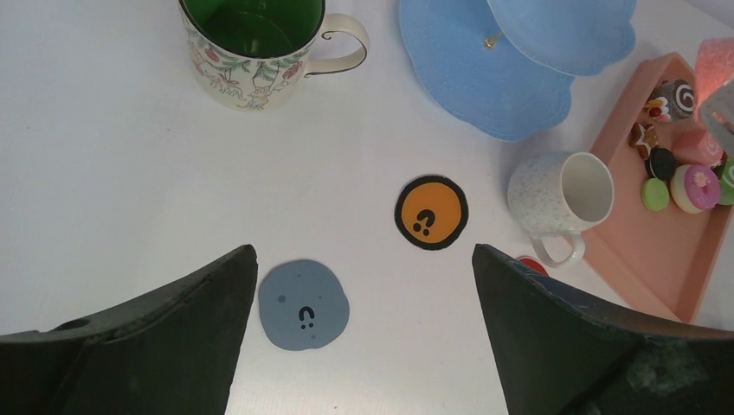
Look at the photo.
Prompt: Give me the direct distance from the surface at (250, 260) to the surface at (82, 355). Use millimetres.
Response: 82

Prompt: How far is the surface at (458, 231) from the surface at (239, 237) in millimetres?
Response: 235

Prompt: Between the surface at (239, 237) and the surface at (521, 148), which is at greater depth?
Response: surface at (521, 148)

Prompt: Estimate the camera's range to the surface at (250, 260). Use millimetres.
Response: 141

Prompt: If I'm looking through this camera, how far away is the surface at (458, 231) in millimetres?
Response: 423

Prompt: For this image, determine the depth of the surface at (189, 319). Use millimetres.
Response: 93

Prompt: Depth reading at the surface at (41, 199) in millimetres?
Response: 297

Prompt: How far away does the surface at (82, 355) sit from the point where this was shot in millimetres?
Response: 58

